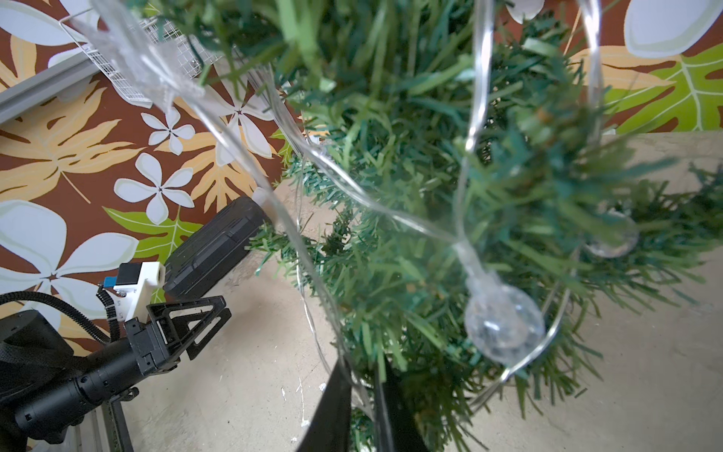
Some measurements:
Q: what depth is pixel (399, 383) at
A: 84mm
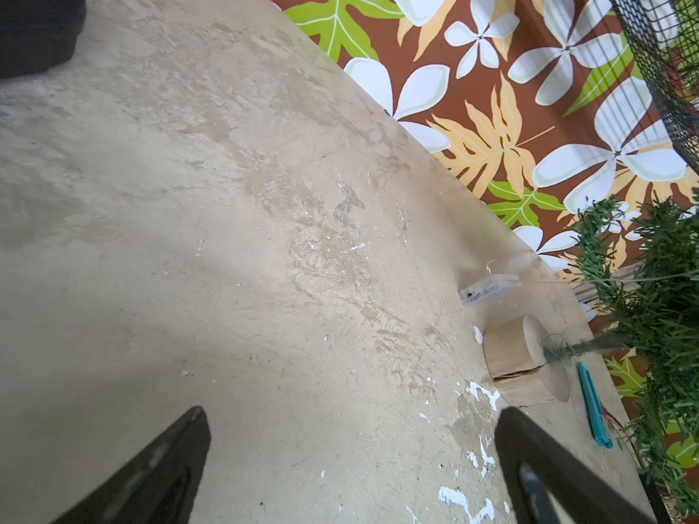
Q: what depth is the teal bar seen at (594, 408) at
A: 474mm
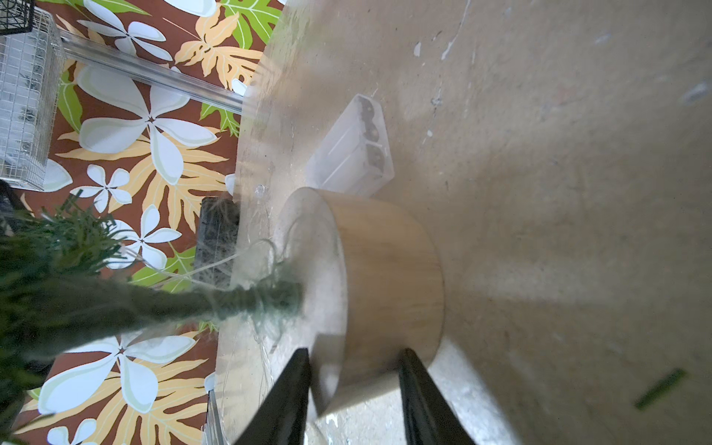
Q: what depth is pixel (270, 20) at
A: 442mm
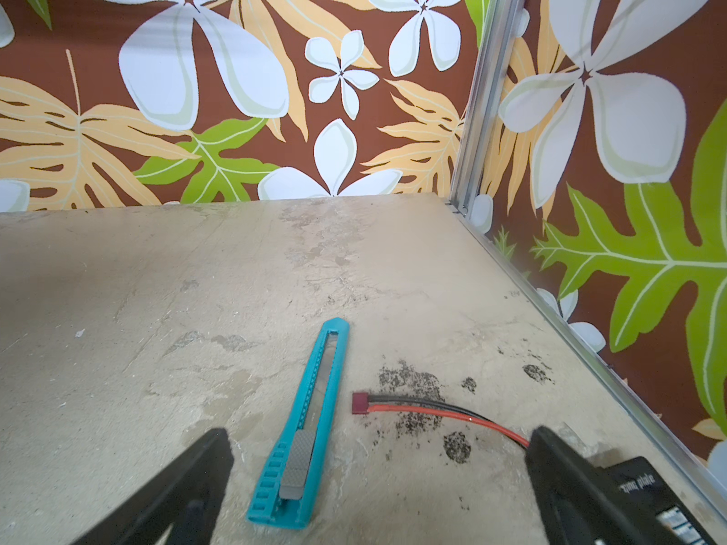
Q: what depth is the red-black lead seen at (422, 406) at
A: 221mm
